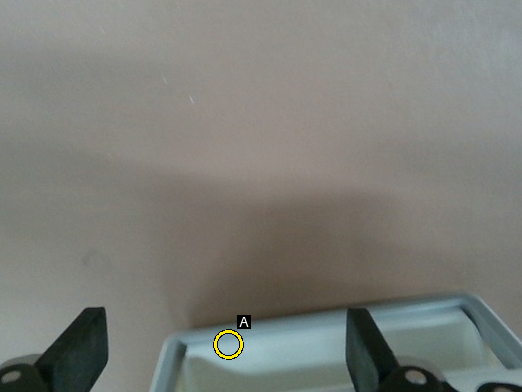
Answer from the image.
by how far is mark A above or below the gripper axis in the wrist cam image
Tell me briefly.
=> Target offset 104 millimetres down.
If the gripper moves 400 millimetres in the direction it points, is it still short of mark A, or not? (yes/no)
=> no
